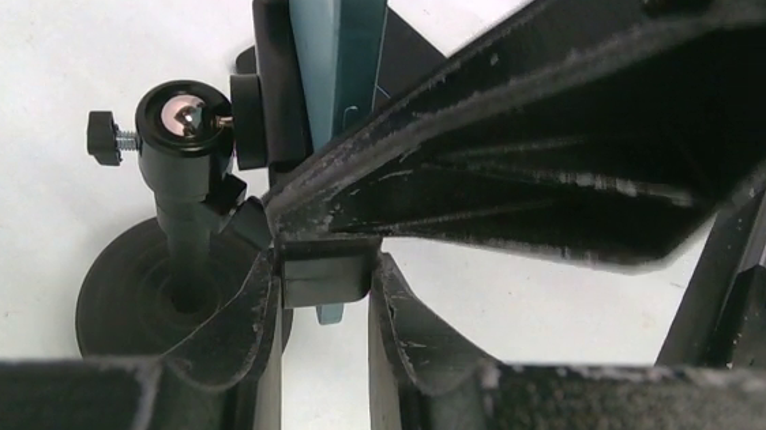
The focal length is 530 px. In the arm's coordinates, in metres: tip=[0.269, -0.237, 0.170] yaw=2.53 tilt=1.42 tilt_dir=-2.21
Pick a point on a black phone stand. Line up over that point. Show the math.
Black phone stand: at (184, 128)
Spot straight below the gripper: (332, 251)
Offset right in the picture ≈ -0.047 m
Offset up in the picture ≈ 0.050 m
Picture right, in the arm's axes = (cos(yaw), sin(yaw)) = (cos(2.53), sin(2.53)) = (-0.819, 0.574)
Picture up, in the arm's axes = (-sin(yaw), cos(yaw)) = (-0.574, -0.819)
Move = offset right × picture right + offset up × picture up = -0.047 × (-0.819, 0.574) + 0.050 × (-0.574, -0.819) = (0.010, -0.068) m
Goal = tip + move = (0.269, -0.237) + (0.010, -0.068) = (0.279, -0.305) m
Distance to move = √(0.010² + (-0.068)²) = 0.069 m
Lined up before moving (within 0.02 m)? 0.069 ≥ 0.02, so no
